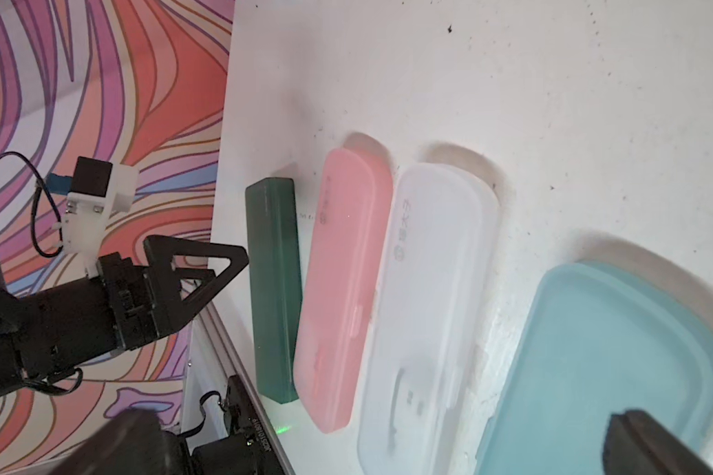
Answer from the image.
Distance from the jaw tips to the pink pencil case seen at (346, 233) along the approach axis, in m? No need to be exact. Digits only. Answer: 0.24
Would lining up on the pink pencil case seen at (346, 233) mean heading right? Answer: no
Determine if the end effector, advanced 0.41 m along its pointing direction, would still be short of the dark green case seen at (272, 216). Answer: no
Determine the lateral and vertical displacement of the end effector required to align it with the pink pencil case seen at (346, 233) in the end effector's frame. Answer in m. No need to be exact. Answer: left: 0.04; down: 0.11
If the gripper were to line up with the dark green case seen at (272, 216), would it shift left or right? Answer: left
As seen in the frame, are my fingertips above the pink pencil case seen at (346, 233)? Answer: no
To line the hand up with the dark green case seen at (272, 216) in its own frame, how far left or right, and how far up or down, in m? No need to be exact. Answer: left: 0.12; down: 0.15
